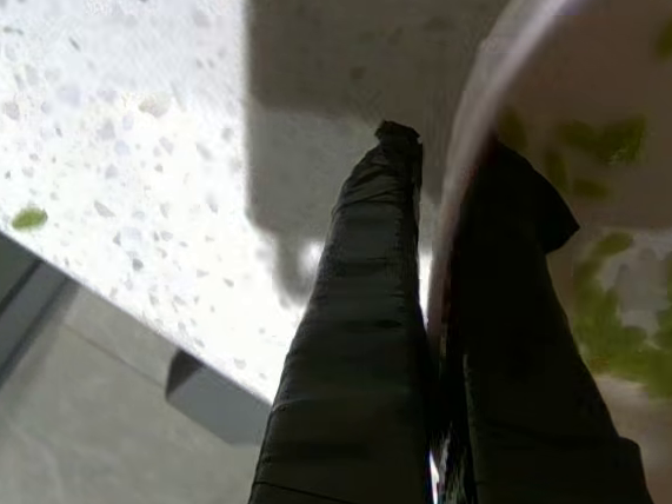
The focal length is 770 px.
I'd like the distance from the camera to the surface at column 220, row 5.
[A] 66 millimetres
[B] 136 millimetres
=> B
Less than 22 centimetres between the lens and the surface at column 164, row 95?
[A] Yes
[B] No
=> A
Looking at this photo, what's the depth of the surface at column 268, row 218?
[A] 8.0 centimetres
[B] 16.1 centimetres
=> B
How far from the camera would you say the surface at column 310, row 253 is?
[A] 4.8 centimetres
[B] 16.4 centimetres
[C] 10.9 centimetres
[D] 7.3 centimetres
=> B
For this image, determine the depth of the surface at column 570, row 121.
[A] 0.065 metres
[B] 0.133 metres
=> B
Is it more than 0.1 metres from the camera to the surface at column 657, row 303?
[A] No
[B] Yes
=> B
